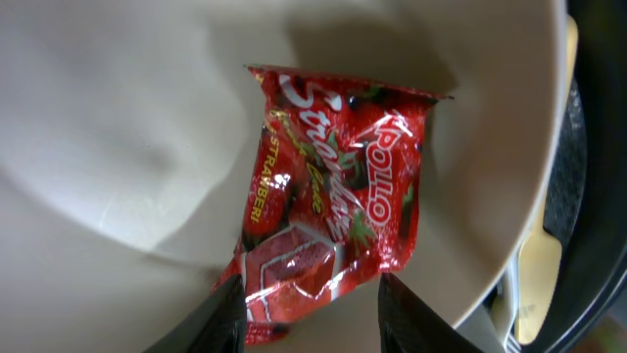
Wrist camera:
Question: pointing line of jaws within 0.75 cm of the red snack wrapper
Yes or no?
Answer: no

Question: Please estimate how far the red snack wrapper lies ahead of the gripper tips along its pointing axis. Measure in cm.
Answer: Roughly 0.6 cm ahead of the tips.

